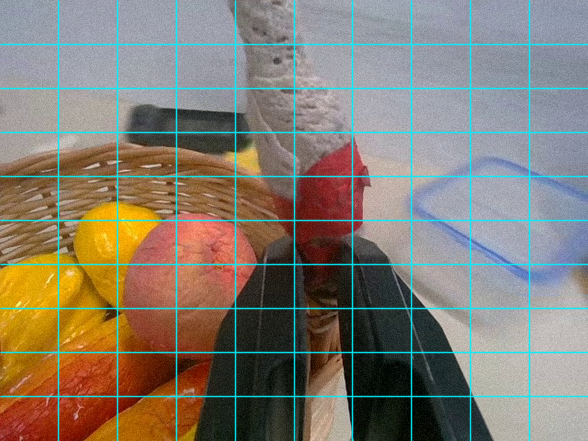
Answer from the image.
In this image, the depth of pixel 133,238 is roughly 196 millimeters.
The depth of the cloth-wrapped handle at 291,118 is 78 millimeters.
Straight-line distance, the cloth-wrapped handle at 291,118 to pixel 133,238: 149 millimeters.
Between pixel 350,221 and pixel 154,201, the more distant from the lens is pixel 154,201.
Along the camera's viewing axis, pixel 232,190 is 199 millimeters out.
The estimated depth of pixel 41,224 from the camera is 218 millimeters.
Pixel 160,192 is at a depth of 223 millimeters.
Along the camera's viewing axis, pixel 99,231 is 193 millimeters out.
